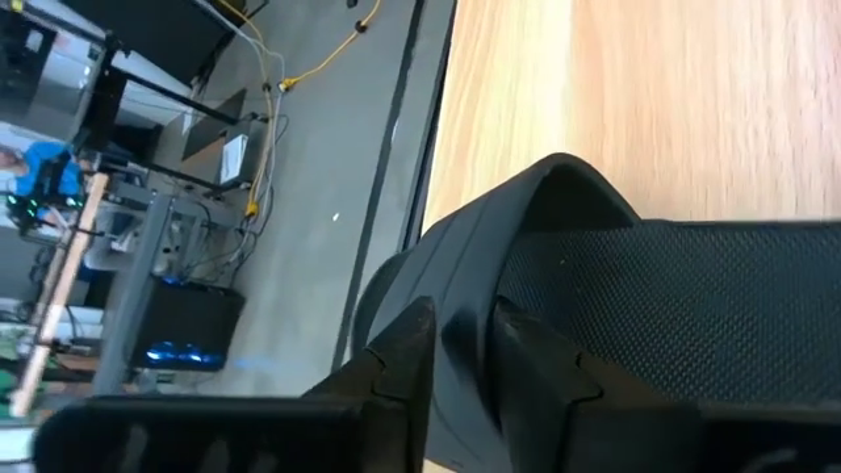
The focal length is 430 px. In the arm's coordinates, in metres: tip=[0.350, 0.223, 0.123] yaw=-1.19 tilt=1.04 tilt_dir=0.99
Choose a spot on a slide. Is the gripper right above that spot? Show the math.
Slide: at (467, 281)
Spot straight below the gripper: (605, 356)
Offset right in the image ≈ 0.007 m, after correcting for the viewing angle (in raw pixels, the point is left of the landing spot)
Offset up in the image ≈ 0.006 m
Image right, in the arm's axes = (cos(yaw), sin(yaw)) = (cos(-1.19), sin(-1.19)) = (0.372, -0.928)
Image up, in the arm's axes = (-sin(yaw), cos(yaw)) = (0.928, 0.372)
Move = offset right · image right + offset up · image up = 0.007 · (0.372, -0.928) + 0.006 · (0.928, 0.372) = (0.008, -0.004) m
New position = tip + move = (0.350, 0.223) + (0.008, -0.004) = (0.358, 0.219) m
Length of the move = √(0.008² + (-0.004)²) = 0.009 m
Lined up (within 0.02 m)? 0.009 < 0.02, so yes
